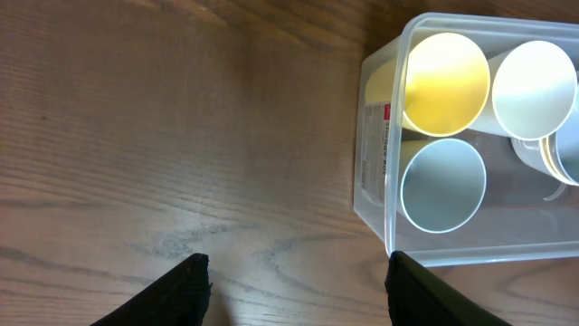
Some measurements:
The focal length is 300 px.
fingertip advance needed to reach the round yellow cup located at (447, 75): 0.191m
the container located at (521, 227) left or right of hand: Right
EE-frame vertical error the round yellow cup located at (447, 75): Up: 0.029m
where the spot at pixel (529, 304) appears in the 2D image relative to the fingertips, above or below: Below
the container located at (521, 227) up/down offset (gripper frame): Down: 0.161m
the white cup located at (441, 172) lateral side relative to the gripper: Right
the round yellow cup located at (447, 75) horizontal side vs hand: Right
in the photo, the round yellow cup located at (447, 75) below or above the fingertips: Above
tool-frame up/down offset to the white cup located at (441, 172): Down: 0.055m
